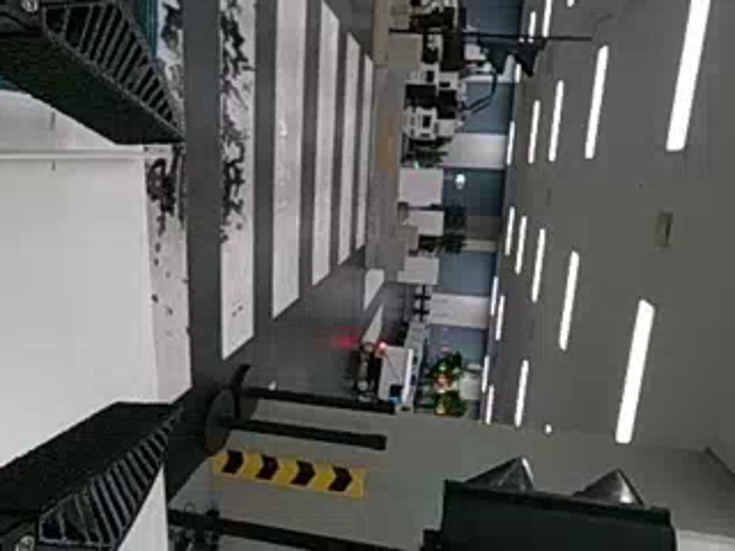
[request] What depth would a depth sensor at the camera report for pixel column 168, row 292? Report lengths in feet. No need to be exact. Just the number.
[reply] 7
[request] Give me the range from the camera to pixel column 733, row 515. Report lengths in feet. No need to be exact. Just the number.
[reply] 8
[request] Work out how far pixel column 694, row 260 is from the camera's viewpoint. Report lengths in feet. No need to be exact. Just the number.
[reply] 11
[request] Checking: how far is pixel column 637, row 405 from my camera right now? Report lengths in feet. No need to be exact. Just the number.
[reply] 13
[request] How far is pixel column 384, row 104 from me, looking through this camera? Report lengths in feet. No need to be exact. Just the number.
[reply] 22
